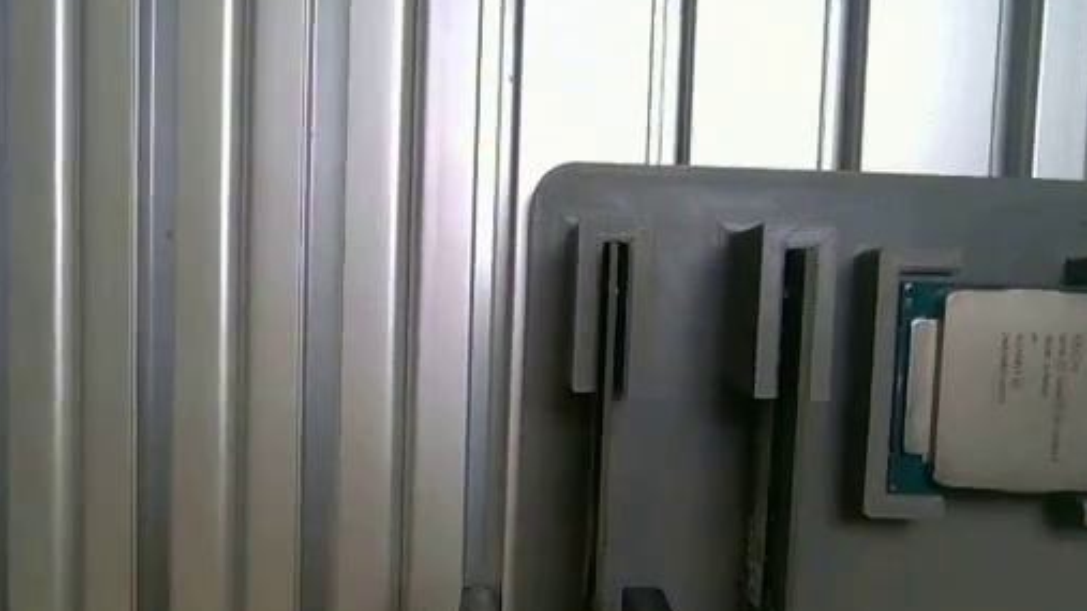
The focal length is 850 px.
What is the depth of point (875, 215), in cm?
18.9
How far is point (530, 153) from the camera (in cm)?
19.8
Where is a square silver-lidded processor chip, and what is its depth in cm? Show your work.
Location: (1030, 354)
Edge pixels: (1020, 492), (1034, 291)
Span in the image = √((1034 − 1020)² + (492 − 291)²) = 201 px
True span ≈ 4.3 cm
Distance from the camera = focal length × true span / span in the image = 850 × 4.3 / 201 = 18.2 cm
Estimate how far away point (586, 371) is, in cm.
17.3
